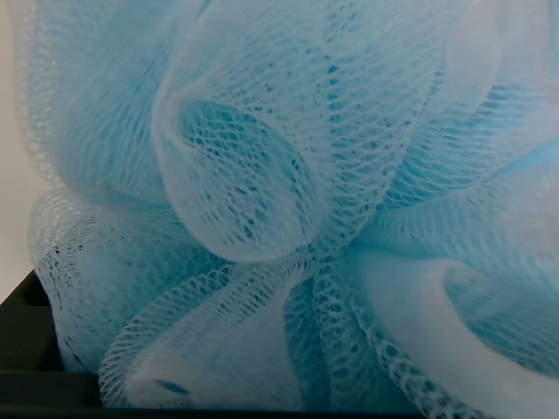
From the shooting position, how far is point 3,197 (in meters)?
0.123

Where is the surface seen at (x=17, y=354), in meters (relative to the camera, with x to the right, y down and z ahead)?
(-0.048, 0.027, 0.065)

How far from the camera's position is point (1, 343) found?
0.220 ft

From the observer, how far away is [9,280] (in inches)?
4.95

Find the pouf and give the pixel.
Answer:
(240,174)

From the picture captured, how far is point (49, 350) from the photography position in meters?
0.068

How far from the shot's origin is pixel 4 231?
12.4 centimetres

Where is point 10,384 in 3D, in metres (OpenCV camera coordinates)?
(-0.044, 0.029, 0.058)

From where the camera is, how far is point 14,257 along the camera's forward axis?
0.126 m

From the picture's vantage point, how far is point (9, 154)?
0.400 ft

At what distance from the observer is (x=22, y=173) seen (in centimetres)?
12.3
